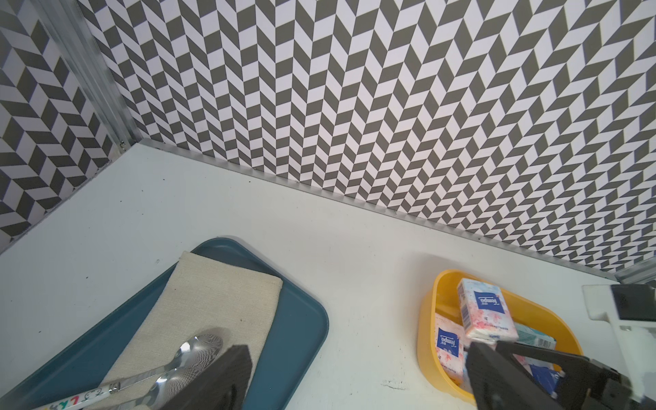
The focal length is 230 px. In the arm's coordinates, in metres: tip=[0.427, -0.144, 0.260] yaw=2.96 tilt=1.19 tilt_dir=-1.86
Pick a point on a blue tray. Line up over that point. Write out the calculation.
Blue tray: at (76, 370)
Going straight down, the gripper lands at: (287, 395)
Error right in the image: about -0.230 m
Error up in the image: about 0.017 m
Image right, in the arm's axes = (cos(yaw), sin(yaw)) = (cos(2.96), sin(2.96)) = (-0.984, 0.181)
Image up, in the arm's axes = (-sin(yaw), cos(yaw)) = (-0.181, -0.984)
Move = error right * image right + error up * image up = -0.230 * (-0.984, 0.181) + 0.017 * (-0.181, -0.984) = (0.223, -0.058) m
Target = tip + move = (0.427, -0.144) + (0.223, -0.058) = (0.650, -0.202) m
Length of the move = sqrt(0.223^2 + (-0.058)^2) = 0.230 m
Lined up to begin with (within 0.02 m)? 0.230 >= 0.02, so no
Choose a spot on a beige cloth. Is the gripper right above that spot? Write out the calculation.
Beige cloth: at (215, 294)
Going straight down, the gripper lands at: (287, 395)
Error right in the image: about -0.114 m
Error up in the image: about 0.101 m
Image right, in the arm's axes = (cos(yaw), sin(yaw)) = (cos(2.96), sin(2.96)) = (-0.984, 0.181)
Image up, in the arm's axes = (-sin(yaw), cos(yaw)) = (-0.181, -0.984)
Move = error right * image right + error up * image up = -0.114 * (-0.984, 0.181) + 0.101 * (-0.181, -0.984) = (0.094, -0.120) m
Target = tip + move = (0.427, -0.144) + (0.094, -0.120) = (0.521, -0.264) m
Length of the move = sqrt(0.094^2 + (-0.120)^2) = 0.152 m
Lined up (within 0.02 m)? 0.152 >= 0.02, so no
